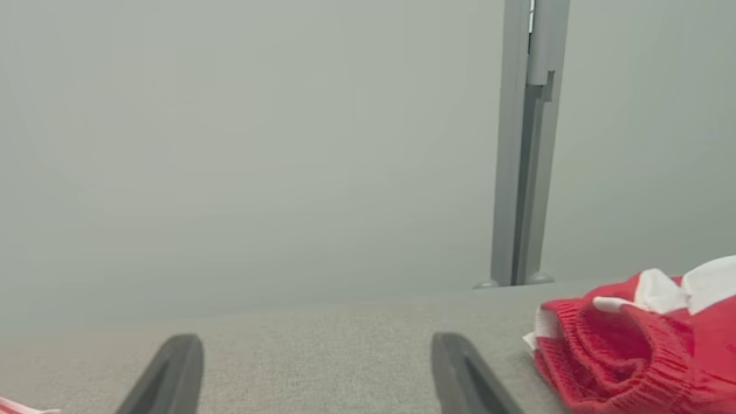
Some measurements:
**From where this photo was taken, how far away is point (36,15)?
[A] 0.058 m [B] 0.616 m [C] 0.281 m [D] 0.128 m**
B

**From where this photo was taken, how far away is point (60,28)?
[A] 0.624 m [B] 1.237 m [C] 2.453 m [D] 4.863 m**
A

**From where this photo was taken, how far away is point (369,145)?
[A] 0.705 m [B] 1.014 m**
A

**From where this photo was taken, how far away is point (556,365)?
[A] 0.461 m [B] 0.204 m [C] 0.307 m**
C

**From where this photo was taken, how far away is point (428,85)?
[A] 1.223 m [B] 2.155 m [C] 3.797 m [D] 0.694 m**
D

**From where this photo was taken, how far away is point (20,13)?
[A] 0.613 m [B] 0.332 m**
A

